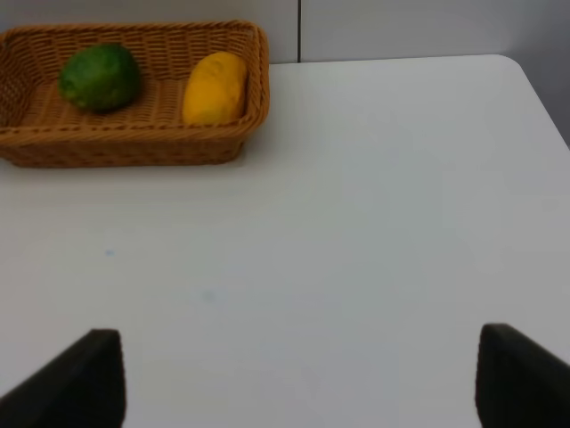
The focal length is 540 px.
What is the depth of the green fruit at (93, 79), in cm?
54.7
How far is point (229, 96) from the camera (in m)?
0.517
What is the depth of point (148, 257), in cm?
45.7
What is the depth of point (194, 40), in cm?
60.7
